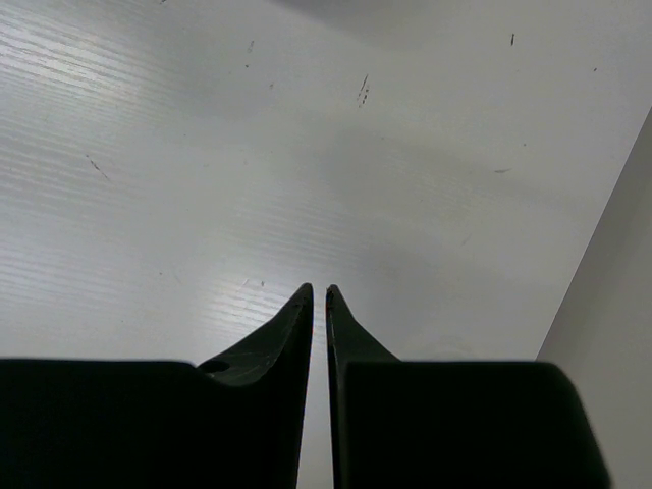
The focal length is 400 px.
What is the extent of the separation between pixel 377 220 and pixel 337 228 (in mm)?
28

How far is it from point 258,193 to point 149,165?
0.206 feet

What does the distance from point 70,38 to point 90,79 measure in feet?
0.065

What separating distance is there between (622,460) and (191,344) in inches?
12.89

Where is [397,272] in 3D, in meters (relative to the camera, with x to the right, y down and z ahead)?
(0.045, 0.022, 0.289)

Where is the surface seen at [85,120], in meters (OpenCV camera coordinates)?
(-0.132, -0.064, 0.208)

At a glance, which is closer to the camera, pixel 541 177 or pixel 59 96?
pixel 59 96

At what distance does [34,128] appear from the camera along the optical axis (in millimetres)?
203

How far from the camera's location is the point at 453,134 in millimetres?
271

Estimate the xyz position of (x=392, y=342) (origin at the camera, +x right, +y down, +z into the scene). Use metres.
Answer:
(0.044, 0.077, 0.305)

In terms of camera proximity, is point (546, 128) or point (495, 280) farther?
point (495, 280)

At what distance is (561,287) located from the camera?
1.108 ft

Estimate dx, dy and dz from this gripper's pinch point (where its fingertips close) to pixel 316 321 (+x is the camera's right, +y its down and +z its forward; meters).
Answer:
(0.000, 0.004, -0.035)

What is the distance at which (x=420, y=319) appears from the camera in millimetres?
306

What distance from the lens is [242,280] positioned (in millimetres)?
258

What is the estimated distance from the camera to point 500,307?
0.326 m

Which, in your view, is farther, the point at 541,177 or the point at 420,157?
the point at 541,177

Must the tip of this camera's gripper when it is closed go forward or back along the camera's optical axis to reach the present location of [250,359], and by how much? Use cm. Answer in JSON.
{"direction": "back", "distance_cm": 6.8}

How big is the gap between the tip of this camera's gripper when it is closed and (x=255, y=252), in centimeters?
11.6

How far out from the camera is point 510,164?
0.290 metres

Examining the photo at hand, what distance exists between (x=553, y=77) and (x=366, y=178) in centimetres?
15.5

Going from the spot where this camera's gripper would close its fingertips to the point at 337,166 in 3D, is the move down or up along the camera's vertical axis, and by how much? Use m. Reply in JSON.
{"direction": "up", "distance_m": 0.067}

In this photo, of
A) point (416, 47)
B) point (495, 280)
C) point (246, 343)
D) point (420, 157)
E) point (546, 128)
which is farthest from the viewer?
point (495, 280)

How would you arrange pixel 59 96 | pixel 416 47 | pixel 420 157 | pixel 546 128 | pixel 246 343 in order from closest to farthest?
pixel 246 343
pixel 59 96
pixel 416 47
pixel 420 157
pixel 546 128

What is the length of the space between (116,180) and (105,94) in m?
0.046

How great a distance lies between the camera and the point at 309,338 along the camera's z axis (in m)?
0.105

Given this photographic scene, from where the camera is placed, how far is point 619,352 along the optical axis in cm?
31.5
